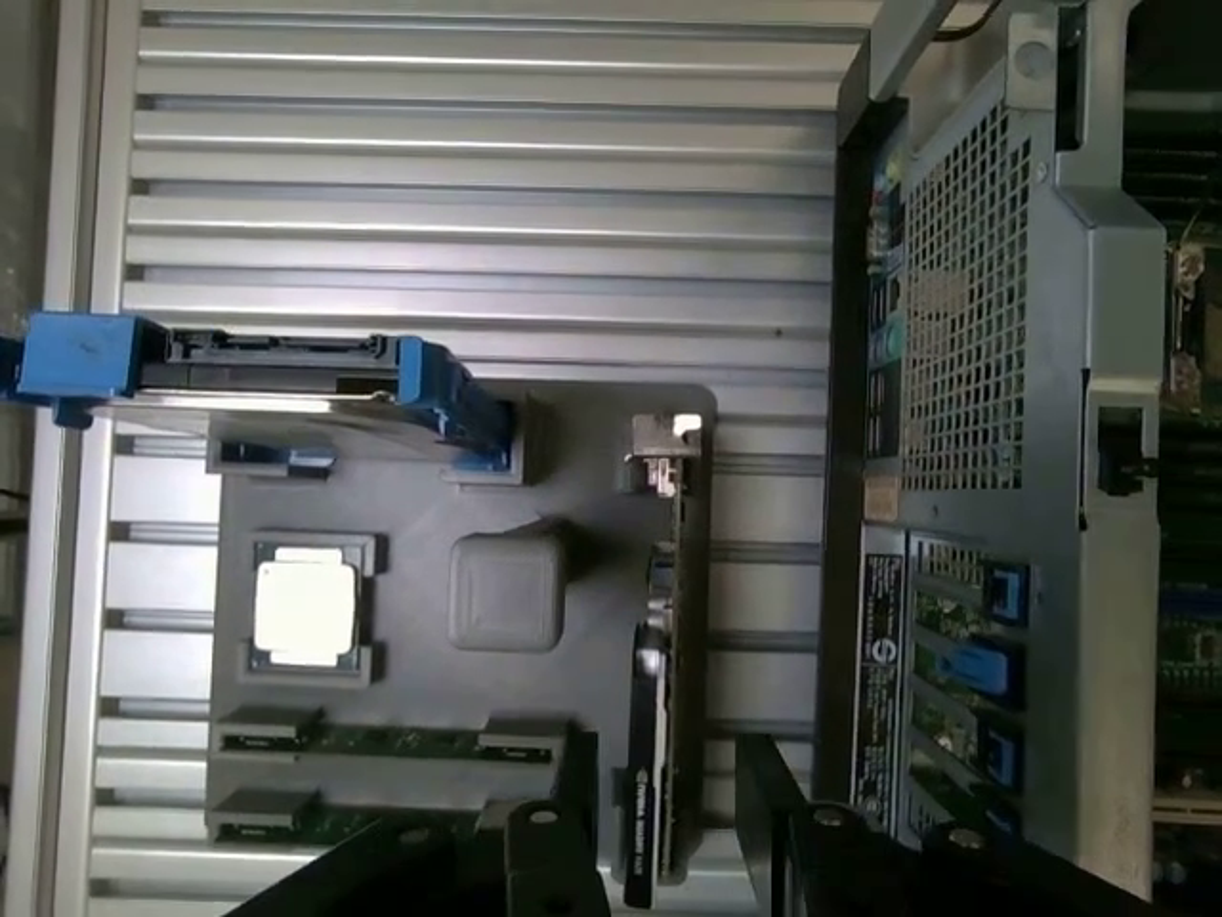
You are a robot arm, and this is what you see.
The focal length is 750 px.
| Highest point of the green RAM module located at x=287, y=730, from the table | 1.2 inches |
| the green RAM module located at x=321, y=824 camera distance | 12.3 inches |
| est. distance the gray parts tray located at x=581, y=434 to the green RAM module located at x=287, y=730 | 6.7 inches |
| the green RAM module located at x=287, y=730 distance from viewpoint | 11.9 inches |
